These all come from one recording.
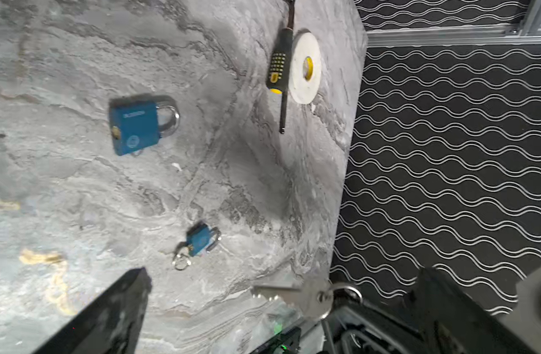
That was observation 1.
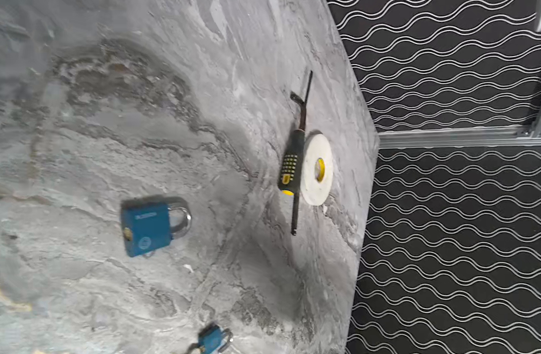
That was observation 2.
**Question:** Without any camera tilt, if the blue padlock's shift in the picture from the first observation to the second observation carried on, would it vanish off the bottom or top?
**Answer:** Bottom.

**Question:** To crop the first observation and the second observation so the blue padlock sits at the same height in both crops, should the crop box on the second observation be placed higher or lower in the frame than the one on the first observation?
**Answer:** Lower.

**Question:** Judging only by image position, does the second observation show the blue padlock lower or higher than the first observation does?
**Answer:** Lower.

